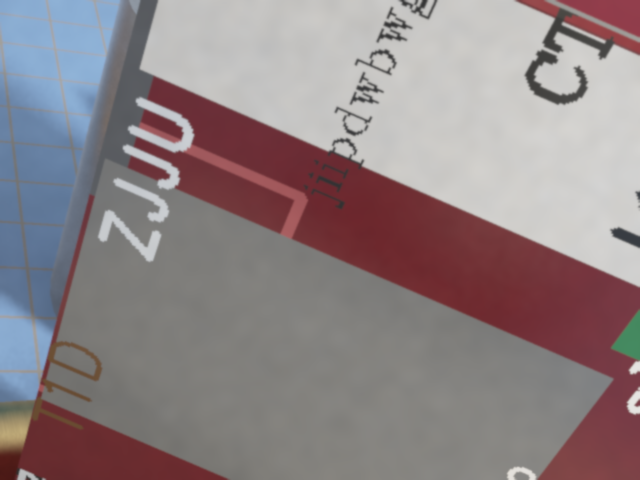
> Find which of point x=557, y=38 and point x=76, y=214 lies farther from the camera.
Point x=76, y=214.
> How far does the camera sit from point x=452, y=441?
15.9 cm.
> Depth to point x=60, y=430, please.
17.8 cm.
> Has point x=38, y=323 got more than 70 cm of space between it and the camera? (Y/N)
N.
> Please tell me the depth of point x=410, y=78 as seen from the camera.
12.7 cm.
> Check: point x=225, y=383 nearer than 8 cm to camera? (Y/N)
N.
